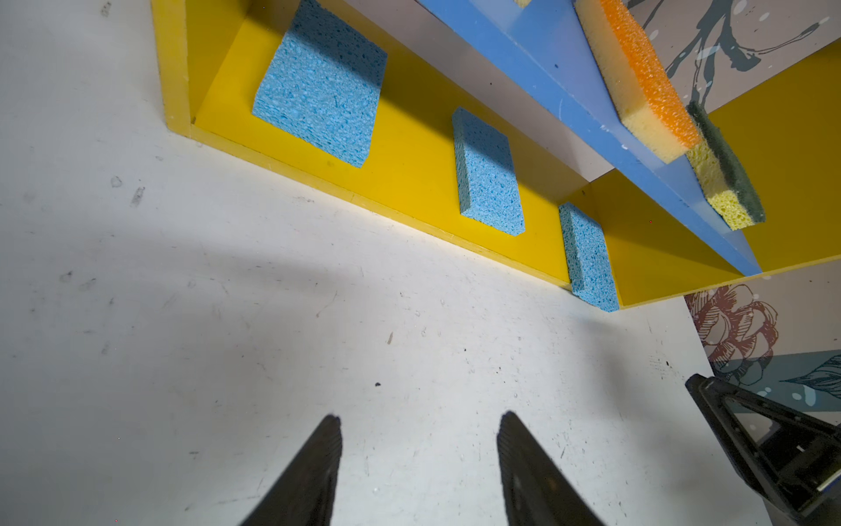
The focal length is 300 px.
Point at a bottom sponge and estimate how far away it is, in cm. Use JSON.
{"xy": [731, 196], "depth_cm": 25.0}
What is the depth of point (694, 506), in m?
0.347
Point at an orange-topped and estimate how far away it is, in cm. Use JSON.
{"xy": [646, 101], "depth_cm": 16.8}
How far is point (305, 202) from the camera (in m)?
0.204
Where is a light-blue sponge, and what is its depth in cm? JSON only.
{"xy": [594, 287], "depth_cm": 34.1}
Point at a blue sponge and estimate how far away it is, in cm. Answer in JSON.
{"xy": [316, 97], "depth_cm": 20.4}
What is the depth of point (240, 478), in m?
0.137
